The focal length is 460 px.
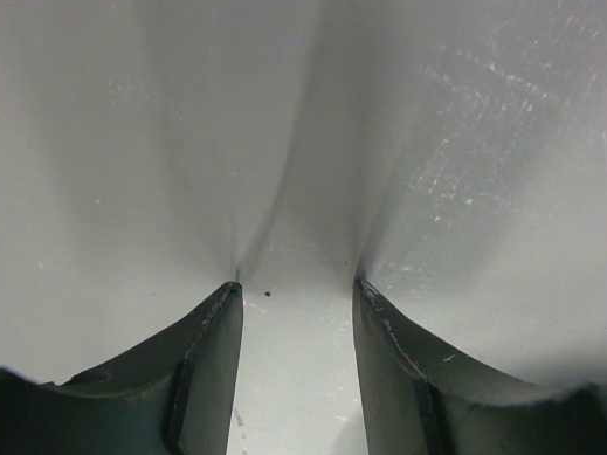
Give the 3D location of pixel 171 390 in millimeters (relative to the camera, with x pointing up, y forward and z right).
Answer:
(-26, 71, -21)

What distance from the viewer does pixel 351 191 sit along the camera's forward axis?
12.7 cm

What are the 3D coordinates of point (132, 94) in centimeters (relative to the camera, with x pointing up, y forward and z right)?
(3.4, 11.4, -4.3)

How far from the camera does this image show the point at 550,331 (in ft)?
0.514

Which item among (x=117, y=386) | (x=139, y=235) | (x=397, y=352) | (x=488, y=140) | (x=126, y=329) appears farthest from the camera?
(x=126, y=329)

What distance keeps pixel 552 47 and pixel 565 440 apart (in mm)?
91

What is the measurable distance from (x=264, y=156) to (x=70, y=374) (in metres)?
0.145

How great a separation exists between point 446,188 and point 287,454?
0.543 feet

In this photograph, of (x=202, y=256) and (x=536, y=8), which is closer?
(x=536, y=8)

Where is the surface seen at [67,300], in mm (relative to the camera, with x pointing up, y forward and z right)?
(-27, 165, -87)

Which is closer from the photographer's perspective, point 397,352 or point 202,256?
point 397,352

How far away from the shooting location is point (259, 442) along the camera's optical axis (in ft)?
0.722

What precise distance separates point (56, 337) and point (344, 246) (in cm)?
12.5

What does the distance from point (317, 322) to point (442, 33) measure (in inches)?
4.00

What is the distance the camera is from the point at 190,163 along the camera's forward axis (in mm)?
125

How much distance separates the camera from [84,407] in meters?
0.044

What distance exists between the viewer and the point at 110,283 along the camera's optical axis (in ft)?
0.518

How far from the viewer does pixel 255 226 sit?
0.137m

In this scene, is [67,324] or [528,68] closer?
[528,68]

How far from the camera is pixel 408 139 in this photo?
4.59 inches

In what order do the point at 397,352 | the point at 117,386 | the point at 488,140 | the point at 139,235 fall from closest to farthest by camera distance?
the point at 117,386 → the point at 397,352 → the point at 488,140 → the point at 139,235

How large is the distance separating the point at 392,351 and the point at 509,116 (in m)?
0.064

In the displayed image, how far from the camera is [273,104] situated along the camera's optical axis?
0.372 ft
